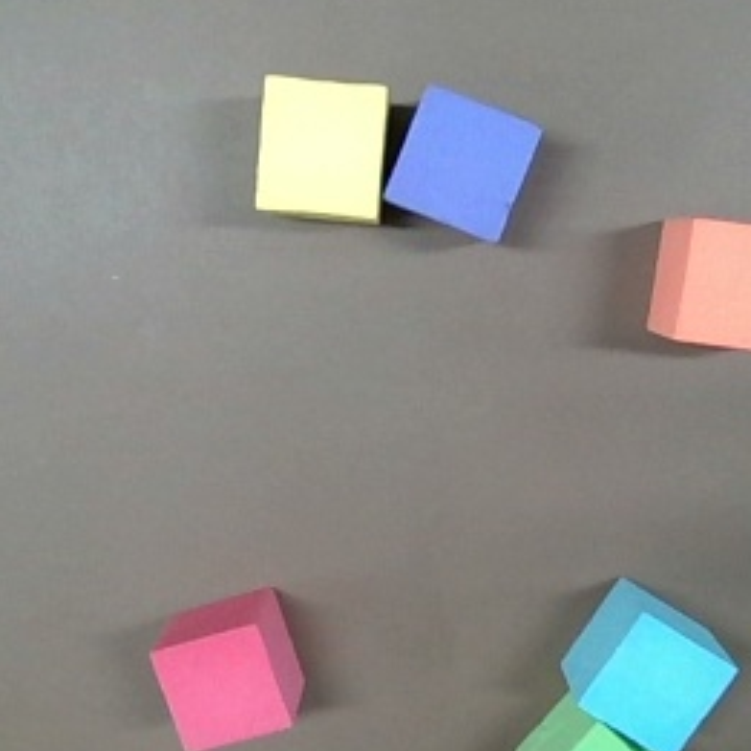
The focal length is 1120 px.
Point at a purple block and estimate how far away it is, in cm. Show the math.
Pixel: (467, 151)
Opposite edges: (440, 220), (486, 105)
Apparent span = √((486 − 440)² + (220 − 105)²) = 124 px
Actual span ≈ 5.8 cm
Distance from the camera = focal length × actual span / apparent span = 1120 × 5.8 / 124 = 52.4 cm
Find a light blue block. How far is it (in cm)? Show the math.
Pixel: (645, 668)
Opposite edges: (584, 627), (708, 712)
Apparent span = √((708 − 584)² + (712 − 627)²) = 150 px
Actual span ≈ 7.7 cm
Distance from the camera = focal length × actual span / apparent span = 1120 × 7.7 / 150 = 57.5 cm
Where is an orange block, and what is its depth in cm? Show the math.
Pixel: (729, 277)
Opposite edges: (721, 347), (739, 222)
Apparent span = √((739 − 721)² + (347 − 222)²) = 126 px
Actual span ≈ 6.1 cm
Distance from the camera = focal length × actual span / apparent span = 1120 × 6.1 / 126 = 54.2 cm
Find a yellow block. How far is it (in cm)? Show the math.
Pixel: (320, 128)
Opposite edges: (316, 216), (326, 81)
Apparent span = √((326 − 316)² + (216 − 81)²) = 135 px
Actual span ≈ 6.4 cm
Distance from the camera = focal length × actual span / apparent span = 1120 × 6.4 / 135 = 53.1 cm
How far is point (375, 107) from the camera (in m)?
0.532
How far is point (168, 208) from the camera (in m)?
0.603
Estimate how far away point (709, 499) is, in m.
0.615
